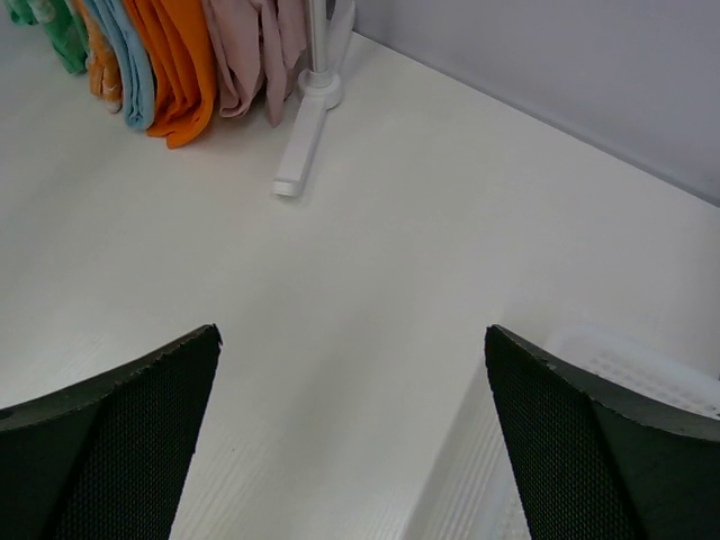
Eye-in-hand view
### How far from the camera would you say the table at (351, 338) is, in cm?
46cm

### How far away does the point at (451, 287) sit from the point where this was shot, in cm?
49cm

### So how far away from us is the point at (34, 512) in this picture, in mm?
66mm

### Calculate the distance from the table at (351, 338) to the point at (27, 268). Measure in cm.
35cm

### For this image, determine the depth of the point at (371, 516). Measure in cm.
39cm

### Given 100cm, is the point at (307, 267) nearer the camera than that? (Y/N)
Y

